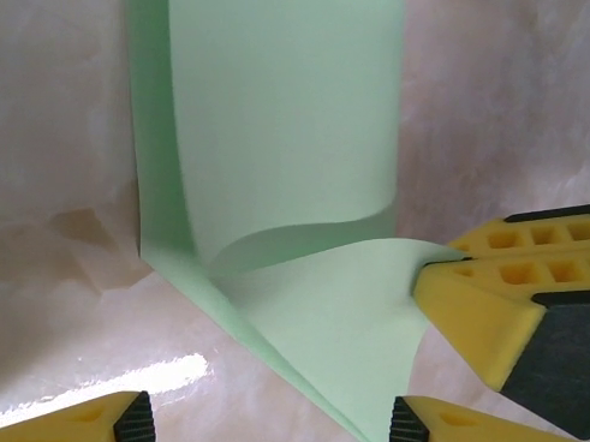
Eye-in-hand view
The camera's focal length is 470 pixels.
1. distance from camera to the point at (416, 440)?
8.0cm.
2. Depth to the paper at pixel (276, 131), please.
13.9cm.
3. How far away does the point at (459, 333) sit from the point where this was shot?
15.0cm.
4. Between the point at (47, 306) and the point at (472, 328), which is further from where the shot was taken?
The point at (472, 328).
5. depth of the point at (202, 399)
13.3cm.
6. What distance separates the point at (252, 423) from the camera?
14.8cm.
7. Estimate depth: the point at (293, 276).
15.0cm.
